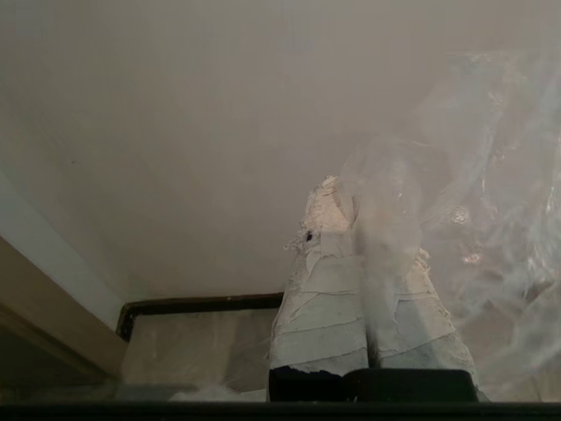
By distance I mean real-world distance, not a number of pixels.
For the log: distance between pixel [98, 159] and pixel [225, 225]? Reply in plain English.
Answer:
I get 8.6 in.
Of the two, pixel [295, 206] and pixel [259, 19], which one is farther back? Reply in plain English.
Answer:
Pixel [295, 206].
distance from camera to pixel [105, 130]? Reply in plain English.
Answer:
Approximately 20.1 in.
